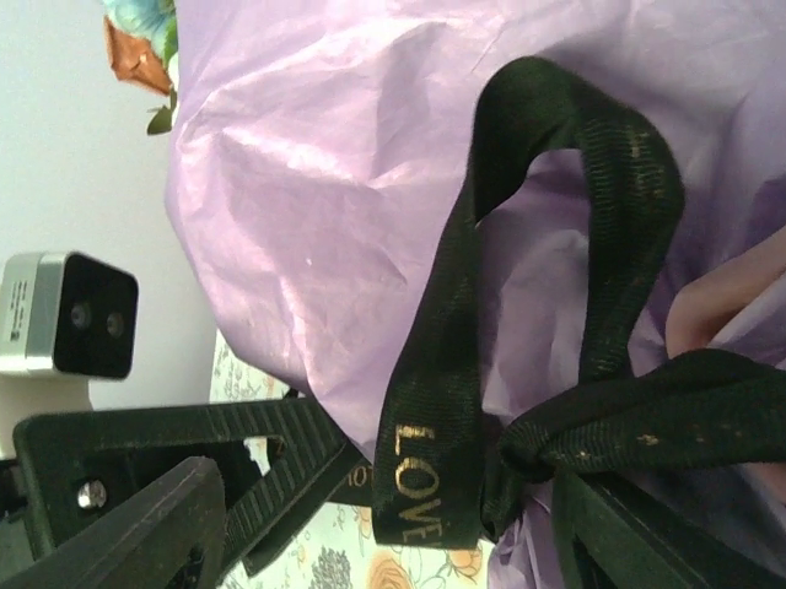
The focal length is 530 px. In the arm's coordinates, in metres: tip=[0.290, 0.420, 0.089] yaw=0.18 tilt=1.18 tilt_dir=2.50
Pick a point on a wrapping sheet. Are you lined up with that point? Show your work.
Wrapping sheet: at (329, 92)
Where the gripper would land if lowered straight down: (493, 483)
Gap right in the image: about -0.013 m
Gap up in the image: about 0.090 m
Image right, in the arm's axes = (cos(yaw), sin(yaw)) = (cos(0.18), sin(0.18)) = (0.984, 0.179)
Image up, in the arm's axes = (-sin(yaw), cos(yaw)) = (-0.179, 0.984)
Move = gap right * image right + gap up * image up = -0.013 * (0.984, 0.179) + 0.090 * (-0.179, 0.984) = (-0.029, 0.086) m
Goal = tip + move = (0.290, 0.420) + (-0.029, 0.086) = (0.261, 0.506) m
Length of the move = sqrt((-0.029)^2 + 0.086^2) = 0.091 m
Lined up (within 0.02 m)? 0.091 >= 0.02, so no
